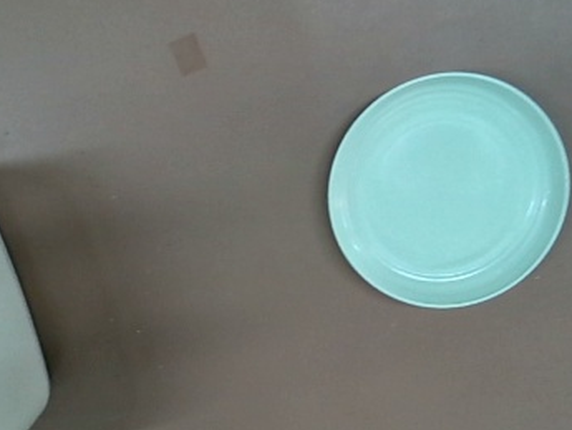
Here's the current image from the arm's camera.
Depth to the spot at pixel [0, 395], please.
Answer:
From where the picture was taken, the spot at pixel [0, 395] is about 49.8 cm away.
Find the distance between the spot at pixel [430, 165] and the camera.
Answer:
The camera's distance to the spot at pixel [430, 165] comes out to 55.1 cm.
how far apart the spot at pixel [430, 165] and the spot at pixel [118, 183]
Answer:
Measured point to point, the spot at pixel [430, 165] and the spot at pixel [118, 183] are 27.2 cm apart.
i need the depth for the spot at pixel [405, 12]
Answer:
The range from the camera to the spot at pixel [405, 12] is 53.4 cm.
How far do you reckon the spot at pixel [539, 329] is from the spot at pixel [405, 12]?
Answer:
The spot at pixel [405, 12] lies at a distance from the spot at pixel [539, 329] of about 30.5 cm.
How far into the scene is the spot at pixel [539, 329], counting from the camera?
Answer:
The picture puts the spot at pixel [539, 329] at a depth of 58.7 cm.
